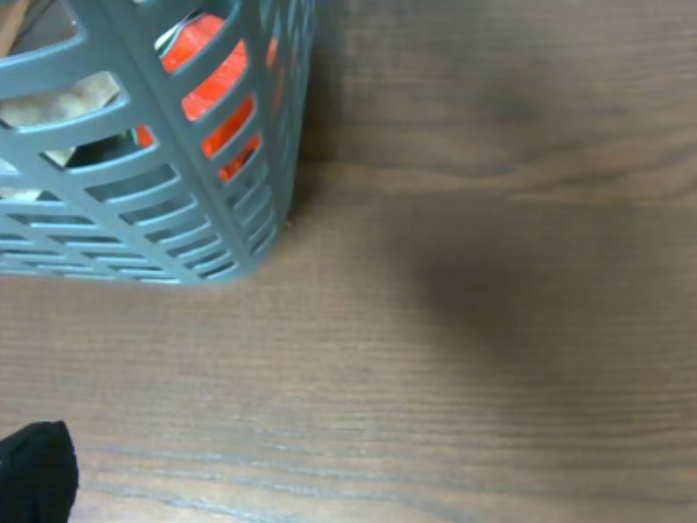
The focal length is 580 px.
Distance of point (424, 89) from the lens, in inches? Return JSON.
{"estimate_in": 14.4}

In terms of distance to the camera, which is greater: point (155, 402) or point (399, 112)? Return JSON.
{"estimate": "point (399, 112)"}

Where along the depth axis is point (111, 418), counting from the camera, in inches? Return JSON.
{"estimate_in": 12.1}

